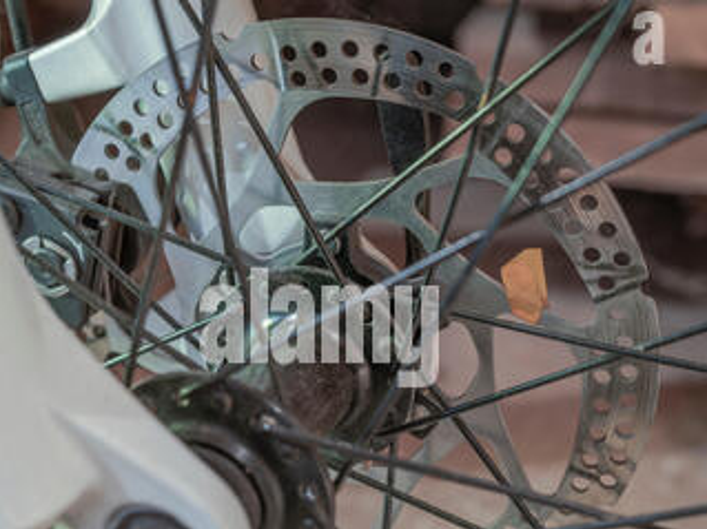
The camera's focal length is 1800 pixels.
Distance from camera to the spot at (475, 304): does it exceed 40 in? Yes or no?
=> No.
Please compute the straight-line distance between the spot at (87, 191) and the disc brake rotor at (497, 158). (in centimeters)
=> 11.0
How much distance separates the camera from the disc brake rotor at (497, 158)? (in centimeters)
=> 46.0
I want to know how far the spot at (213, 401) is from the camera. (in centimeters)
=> 40.9
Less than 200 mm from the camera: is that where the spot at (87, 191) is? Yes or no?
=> No.
